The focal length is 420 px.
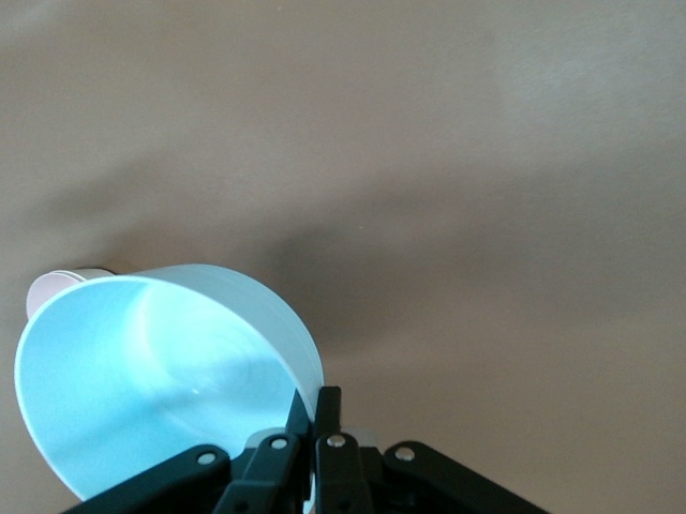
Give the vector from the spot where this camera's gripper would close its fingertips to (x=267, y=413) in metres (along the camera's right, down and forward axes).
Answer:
(-0.026, 0.014, 0.033)

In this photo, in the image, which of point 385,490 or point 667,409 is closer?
point 385,490

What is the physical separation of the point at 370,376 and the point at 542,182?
233 mm

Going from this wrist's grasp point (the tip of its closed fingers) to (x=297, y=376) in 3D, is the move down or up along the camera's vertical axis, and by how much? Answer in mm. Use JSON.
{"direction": "up", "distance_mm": 20}

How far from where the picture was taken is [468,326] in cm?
36.0

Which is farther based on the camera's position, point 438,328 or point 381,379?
point 381,379

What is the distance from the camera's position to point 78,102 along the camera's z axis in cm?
42.6

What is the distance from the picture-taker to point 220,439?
20.0cm

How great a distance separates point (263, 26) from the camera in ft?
1.136

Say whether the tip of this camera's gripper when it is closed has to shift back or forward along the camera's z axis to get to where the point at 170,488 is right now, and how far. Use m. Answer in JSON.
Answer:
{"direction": "back", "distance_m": 0.066}

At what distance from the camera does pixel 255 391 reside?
19.5 centimetres

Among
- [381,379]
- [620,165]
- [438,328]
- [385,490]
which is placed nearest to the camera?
[385,490]

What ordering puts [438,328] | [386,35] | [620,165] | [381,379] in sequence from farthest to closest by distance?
1. [381,379]
2. [438,328]
3. [386,35]
4. [620,165]

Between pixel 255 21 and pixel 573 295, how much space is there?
0.344 m

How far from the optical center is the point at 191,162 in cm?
40.6

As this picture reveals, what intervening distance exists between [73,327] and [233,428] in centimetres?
8.5

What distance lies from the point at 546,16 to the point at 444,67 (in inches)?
2.88

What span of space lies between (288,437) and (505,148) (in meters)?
0.272

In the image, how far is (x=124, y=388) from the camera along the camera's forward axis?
193 millimetres

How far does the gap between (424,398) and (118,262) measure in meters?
0.365

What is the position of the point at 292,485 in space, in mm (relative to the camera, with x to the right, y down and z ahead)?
(-14, 60, 109)

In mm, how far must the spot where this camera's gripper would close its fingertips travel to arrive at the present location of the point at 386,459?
58

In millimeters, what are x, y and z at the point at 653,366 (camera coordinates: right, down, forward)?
(240, 85, 321)

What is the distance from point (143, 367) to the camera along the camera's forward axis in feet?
0.647

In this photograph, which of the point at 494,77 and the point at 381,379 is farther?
the point at 381,379

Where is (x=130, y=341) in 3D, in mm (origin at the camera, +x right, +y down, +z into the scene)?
(-100, 38, 192)

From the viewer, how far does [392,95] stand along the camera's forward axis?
32.8cm
